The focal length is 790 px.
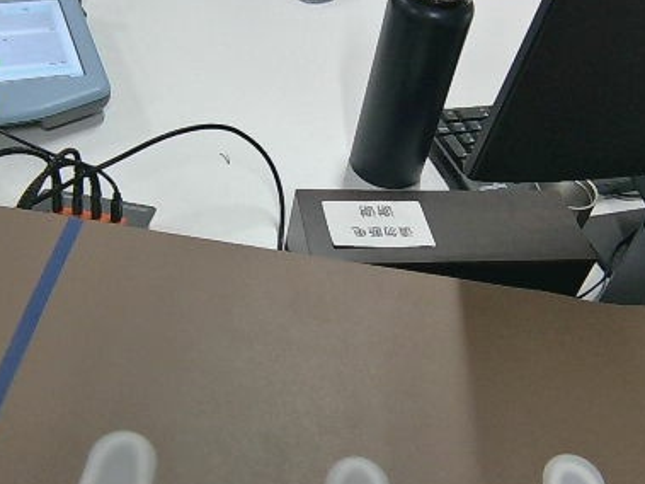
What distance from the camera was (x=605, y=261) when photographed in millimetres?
704

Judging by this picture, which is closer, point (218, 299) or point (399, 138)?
point (218, 299)

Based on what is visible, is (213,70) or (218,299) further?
(213,70)

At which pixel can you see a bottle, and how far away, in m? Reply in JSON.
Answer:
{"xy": [405, 70], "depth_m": 0.648}

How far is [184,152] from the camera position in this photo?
0.723 meters

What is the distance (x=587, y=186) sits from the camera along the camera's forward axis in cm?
69.7

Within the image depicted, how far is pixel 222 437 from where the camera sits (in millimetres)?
410

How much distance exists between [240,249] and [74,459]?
170 millimetres

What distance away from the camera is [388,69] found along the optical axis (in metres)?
0.657

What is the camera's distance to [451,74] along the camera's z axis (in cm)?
66.1

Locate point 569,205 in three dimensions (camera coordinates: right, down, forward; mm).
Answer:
(211, -31, 674)

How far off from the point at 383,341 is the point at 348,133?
355mm

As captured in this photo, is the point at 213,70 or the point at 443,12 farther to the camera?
the point at 213,70

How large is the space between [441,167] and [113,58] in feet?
1.163

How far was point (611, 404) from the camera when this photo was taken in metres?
0.466

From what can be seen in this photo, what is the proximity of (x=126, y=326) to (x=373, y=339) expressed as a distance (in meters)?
0.144

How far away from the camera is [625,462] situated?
44.0cm

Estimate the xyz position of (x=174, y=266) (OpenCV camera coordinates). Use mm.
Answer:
(-92, 15, 486)
